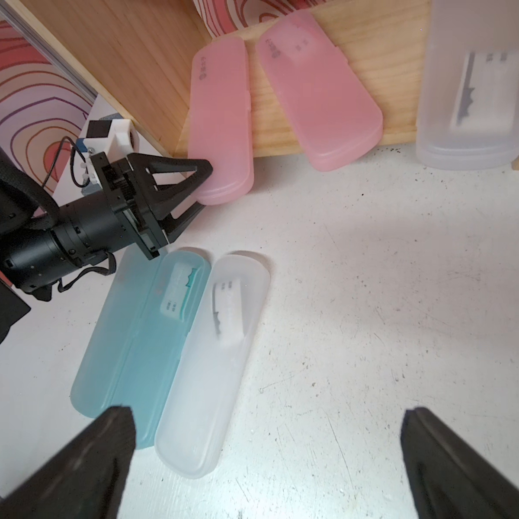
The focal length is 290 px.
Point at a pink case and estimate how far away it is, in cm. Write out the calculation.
Pixel: (334, 114)
Edges: (283, 108), (351, 70)
Apparent size = √((351 − 283)² + (108 − 70)²) = 78 px
Real size ≈ 7.7 cm
Depth = focal length × real size / apparent size = 290 × 7.7 / 78 = 28.6 cm
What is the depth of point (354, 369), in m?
0.28
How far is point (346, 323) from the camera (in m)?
0.29
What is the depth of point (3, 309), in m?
0.23
